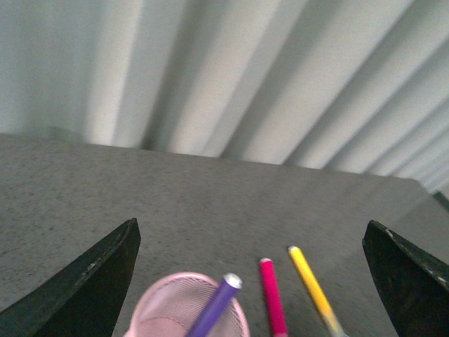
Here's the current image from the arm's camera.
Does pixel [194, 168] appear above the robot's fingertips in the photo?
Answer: Yes
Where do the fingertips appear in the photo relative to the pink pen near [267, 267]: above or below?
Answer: Above
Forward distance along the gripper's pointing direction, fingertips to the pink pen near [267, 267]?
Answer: Roughly 20.1 centimeters
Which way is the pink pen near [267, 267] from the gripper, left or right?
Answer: Right
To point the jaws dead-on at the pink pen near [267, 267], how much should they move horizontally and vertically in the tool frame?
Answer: 5.3 centimeters to the right and 24.8 centimeters down
